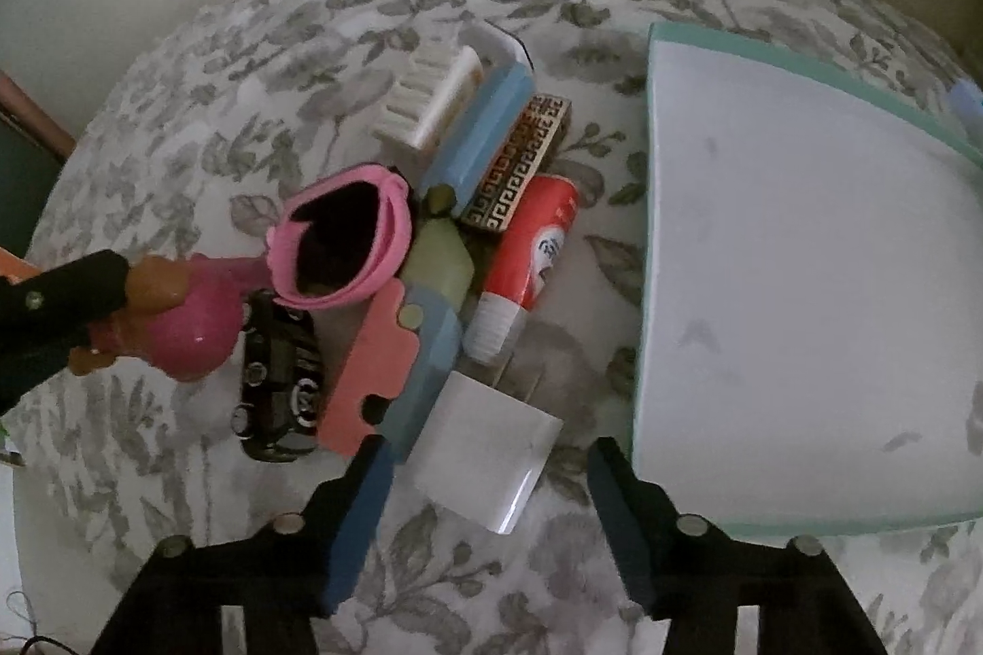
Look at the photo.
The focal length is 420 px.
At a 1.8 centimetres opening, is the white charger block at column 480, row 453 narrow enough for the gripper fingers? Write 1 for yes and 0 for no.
0
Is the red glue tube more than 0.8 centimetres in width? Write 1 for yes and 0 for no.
1
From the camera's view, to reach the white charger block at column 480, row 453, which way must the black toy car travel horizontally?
right
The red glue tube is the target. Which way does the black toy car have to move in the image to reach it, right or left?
right
